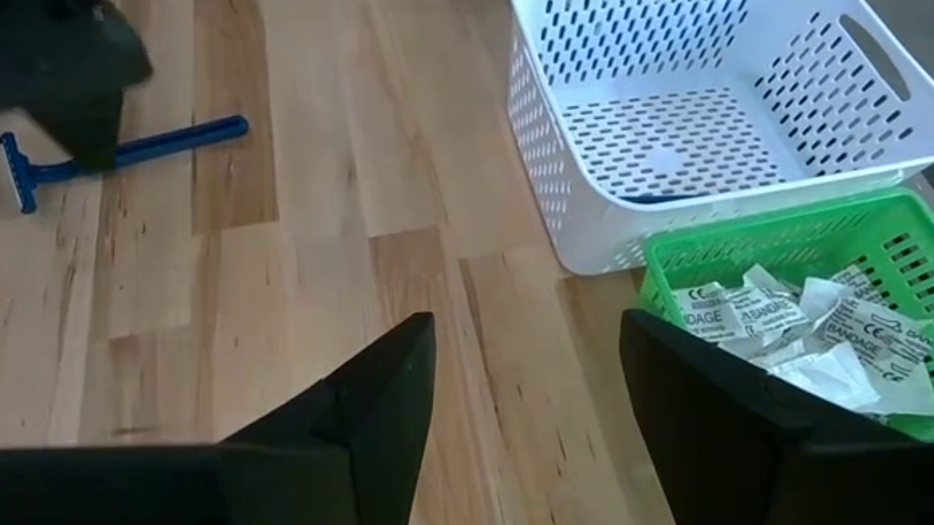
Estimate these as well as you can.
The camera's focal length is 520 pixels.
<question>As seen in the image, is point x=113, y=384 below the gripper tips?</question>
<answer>Yes.</answer>
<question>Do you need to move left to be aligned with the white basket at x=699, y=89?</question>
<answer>No.</answer>
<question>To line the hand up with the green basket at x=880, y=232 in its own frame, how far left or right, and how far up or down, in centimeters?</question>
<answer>Right by 19.4 cm and down by 3.5 cm.</answer>
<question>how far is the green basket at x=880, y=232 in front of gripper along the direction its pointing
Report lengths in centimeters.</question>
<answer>15.8 cm.</answer>
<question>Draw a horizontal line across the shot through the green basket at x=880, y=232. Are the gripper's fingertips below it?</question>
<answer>Yes.</answer>
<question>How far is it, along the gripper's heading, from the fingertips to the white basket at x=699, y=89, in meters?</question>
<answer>0.272 m.</answer>
